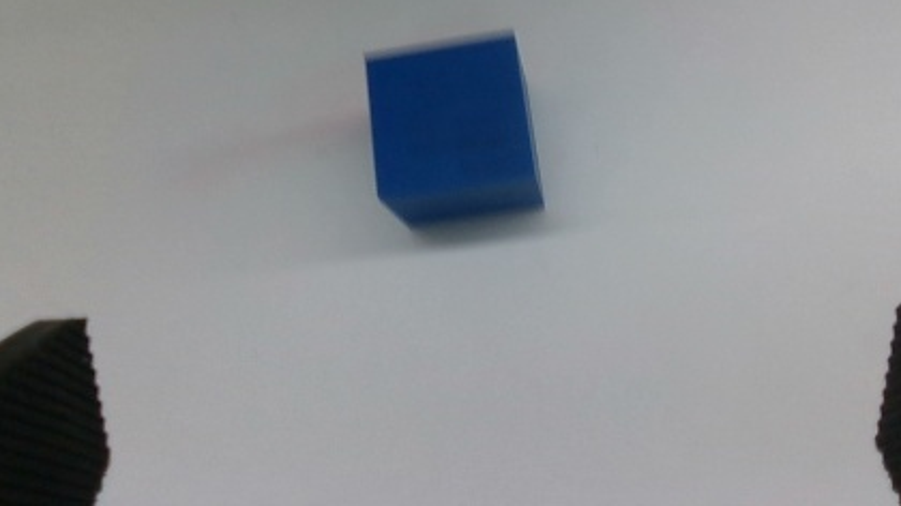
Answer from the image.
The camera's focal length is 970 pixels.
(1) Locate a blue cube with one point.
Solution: (453, 131)
